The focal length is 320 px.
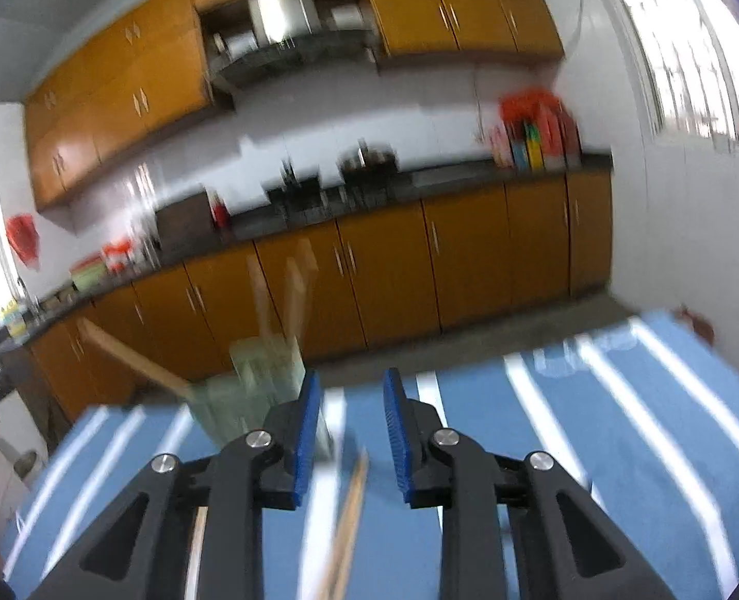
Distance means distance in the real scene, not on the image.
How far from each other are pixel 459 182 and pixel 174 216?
1726 millimetres

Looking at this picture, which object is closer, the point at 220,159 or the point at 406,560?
the point at 406,560

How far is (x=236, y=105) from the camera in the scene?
61.42 inches

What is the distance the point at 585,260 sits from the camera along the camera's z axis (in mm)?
1503

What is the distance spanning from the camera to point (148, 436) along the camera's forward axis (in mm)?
409

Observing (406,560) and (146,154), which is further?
(146,154)

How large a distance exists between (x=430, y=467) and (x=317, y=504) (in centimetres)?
29.1

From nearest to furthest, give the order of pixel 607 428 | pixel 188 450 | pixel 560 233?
pixel 607 428 < pixel 188 450 < pixel 560 233

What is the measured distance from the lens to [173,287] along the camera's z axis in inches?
54.26

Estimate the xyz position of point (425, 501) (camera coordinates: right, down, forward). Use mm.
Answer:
(14, 49, 66)

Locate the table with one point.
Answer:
(610,429)

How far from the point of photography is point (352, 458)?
346 millimetres

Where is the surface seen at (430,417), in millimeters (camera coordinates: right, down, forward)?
(19, 35, 90)

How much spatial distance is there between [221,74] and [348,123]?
2.626 feet

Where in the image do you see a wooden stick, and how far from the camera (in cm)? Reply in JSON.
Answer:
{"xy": [347, 521], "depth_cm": 26.2}

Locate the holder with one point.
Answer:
(249,383)

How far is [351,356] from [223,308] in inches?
28.21

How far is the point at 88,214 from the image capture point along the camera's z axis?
167.9 cm

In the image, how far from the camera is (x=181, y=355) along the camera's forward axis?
1.542 metres

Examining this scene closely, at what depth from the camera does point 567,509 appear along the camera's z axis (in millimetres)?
51
